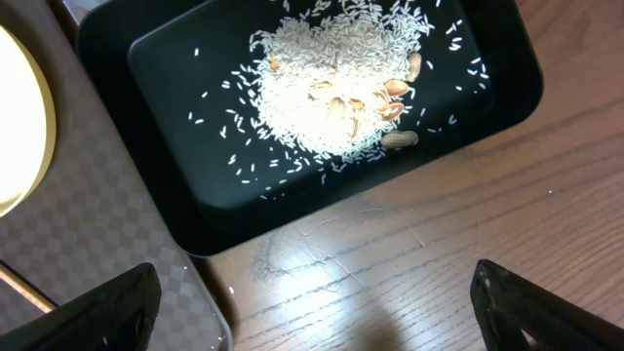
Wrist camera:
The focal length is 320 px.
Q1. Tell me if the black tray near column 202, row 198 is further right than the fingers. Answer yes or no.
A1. No

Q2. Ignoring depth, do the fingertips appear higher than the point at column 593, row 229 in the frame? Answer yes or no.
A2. No

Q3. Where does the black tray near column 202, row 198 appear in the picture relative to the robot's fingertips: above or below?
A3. Above

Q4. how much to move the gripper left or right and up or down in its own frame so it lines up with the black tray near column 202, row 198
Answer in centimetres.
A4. Left 9.0 cm, down 5.7 cm

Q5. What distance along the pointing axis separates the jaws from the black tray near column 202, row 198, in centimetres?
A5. About 16.0 cm

